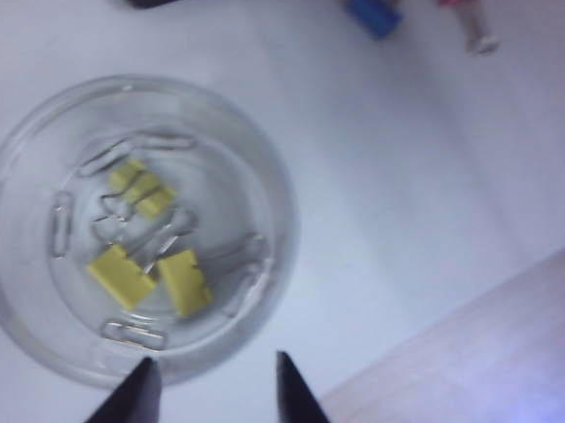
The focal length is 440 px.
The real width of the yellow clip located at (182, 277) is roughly 1.6 cm.
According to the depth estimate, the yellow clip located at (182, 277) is 19.0 cm from the camera.
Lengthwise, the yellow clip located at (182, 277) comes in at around 2.6 cm.
